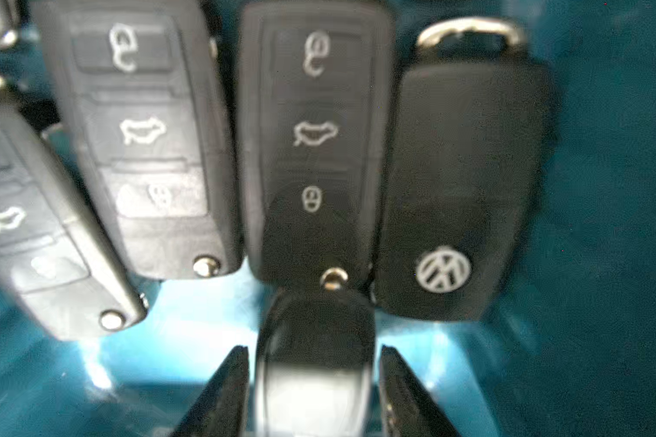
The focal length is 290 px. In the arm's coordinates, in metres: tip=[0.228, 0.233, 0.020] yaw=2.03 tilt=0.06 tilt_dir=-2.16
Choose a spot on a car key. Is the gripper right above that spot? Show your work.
Car key: at (316, 364)
Spot straight below the gripper: (319, 359)
Offset right in the image ≈ 0.000 m
Offset up in the image ≈ 0.016 m
Image right, in the arm's axes = (cos(yaw), sin(yaw)) = (cos(2.03), sin(2.03)) = (-0.443, 0.896)
Image up, in the arm's axes = (-sin(yaw), cos(yaw)) = (-0.896, -0.443)
Move = offset right · image right + offset up · image up = 0.000 · (-0.443, 0.896) + 0.016 · (-0.896, -0.443) = (-0.014, -0.007) m
Target = tip + move = (0.228, 0.233) + (-0.014, -0.007) = (0.214, 0.226) m
Length of the move = √((-0.014)² + (-0.007)²) = 0.016 m
Lined up (within 0.02 m)? 0.016 < 0.02, so yes
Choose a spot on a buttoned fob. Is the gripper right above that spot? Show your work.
Buttoned fob: at (314, 135)
Spot straight below the gripper: (319, 359)
Offset right in the image ≈ -0.001 m
Offset up in the image ≈ 0.071 m
Image right, in the arm's axes = (cos(yaw), sin(yaw)) = (cos(2.03), sin(2.03)) = (-0.443, 0.896)
Image up, in the arm's axes = (-sin(yaw), cos(yaw)) = (-0.896, -0.443)
Move = offset right · image right + offset up · image up = -0.001 · (-0.443, 0.896) + 0.071 · (-0.896, -0.443) = (-0.063, -0.032) m
Target = tip + move = (0.228, 0.233) + (-0.063, -0.032) = (0.165, 0.201) m
Length of the move = √((-0.063)² + (-0.032)²) = 0.071 m
Lined up (within 0.02 m)? 0.071 ≥ 0.02, so no
